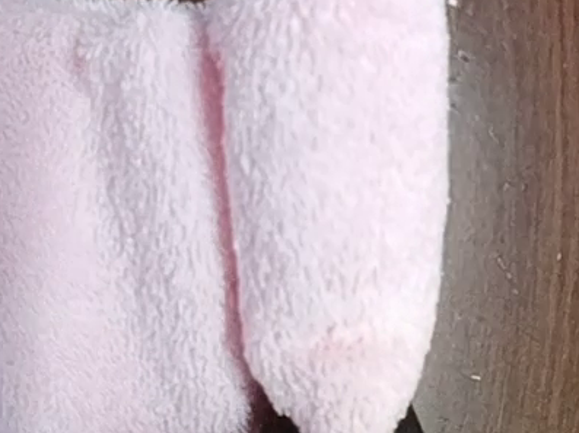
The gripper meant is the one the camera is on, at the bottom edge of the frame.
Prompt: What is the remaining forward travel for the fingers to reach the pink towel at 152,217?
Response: 0.3 inches

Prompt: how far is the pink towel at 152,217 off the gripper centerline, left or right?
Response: left: 1.4 inches

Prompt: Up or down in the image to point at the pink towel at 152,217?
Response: up

